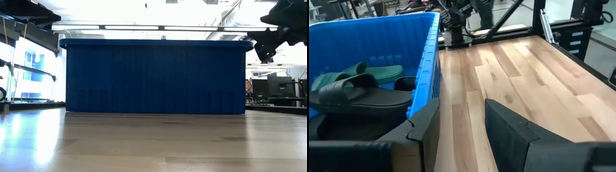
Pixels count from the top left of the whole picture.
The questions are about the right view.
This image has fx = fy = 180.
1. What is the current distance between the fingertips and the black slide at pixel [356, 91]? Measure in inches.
14.1
